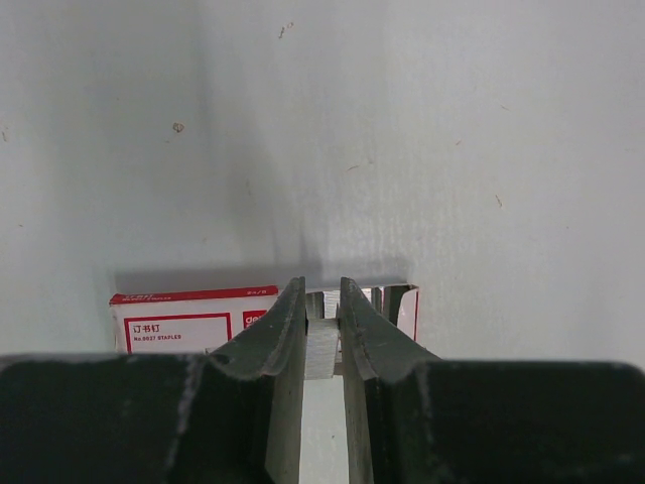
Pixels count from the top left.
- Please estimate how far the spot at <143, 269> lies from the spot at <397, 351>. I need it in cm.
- About 12.4 centimeters apart.
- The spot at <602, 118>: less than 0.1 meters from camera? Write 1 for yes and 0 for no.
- 0
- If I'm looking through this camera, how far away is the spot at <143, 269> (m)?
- 0.164 meters.
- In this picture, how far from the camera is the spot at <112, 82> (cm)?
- I'd estimate 15.1 centimeters.
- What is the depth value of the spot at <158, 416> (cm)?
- It's roughly 3.1 centimeters from the lens.
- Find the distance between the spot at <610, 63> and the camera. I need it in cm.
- 17.4 centimeters or so.
